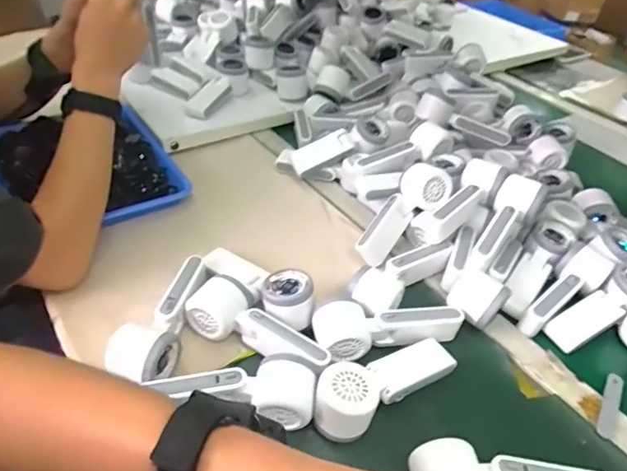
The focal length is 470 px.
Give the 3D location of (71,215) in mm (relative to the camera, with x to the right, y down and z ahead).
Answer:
(-303, -25, 589)

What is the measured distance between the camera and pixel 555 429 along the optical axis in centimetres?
47.6

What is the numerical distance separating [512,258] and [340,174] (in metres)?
0.306

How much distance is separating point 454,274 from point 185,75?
2.478 feet

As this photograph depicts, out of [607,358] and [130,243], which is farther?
[130,243]

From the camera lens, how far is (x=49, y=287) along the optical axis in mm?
572

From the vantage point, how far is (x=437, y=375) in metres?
0.494

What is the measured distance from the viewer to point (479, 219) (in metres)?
0.662

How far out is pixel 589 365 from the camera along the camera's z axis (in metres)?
0.594

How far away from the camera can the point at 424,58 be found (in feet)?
3.439

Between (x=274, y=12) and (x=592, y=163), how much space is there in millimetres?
1172

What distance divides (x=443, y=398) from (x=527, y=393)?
0.094 meters

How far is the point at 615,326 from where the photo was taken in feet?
1.907

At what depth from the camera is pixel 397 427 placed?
1.503 ft

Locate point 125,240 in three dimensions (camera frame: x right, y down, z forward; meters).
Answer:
(-0.328, 0.008, 0.819)

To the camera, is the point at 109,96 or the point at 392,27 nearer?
the point at 109,96

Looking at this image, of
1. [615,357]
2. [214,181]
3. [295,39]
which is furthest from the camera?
[295,39]

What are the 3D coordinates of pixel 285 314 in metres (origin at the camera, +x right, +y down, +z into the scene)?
(-0.032, 0.089, 0.521)

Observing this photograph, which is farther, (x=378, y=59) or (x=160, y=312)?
(x=378, y=59)

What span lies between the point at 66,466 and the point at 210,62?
3.214ft

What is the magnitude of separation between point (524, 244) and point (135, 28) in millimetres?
600

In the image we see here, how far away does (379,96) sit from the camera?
0.985 m

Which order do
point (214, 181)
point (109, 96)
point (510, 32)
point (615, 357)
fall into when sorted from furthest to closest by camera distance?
point (510, 32) > point (214, 181) > point (109, 96) > point (615, 357)
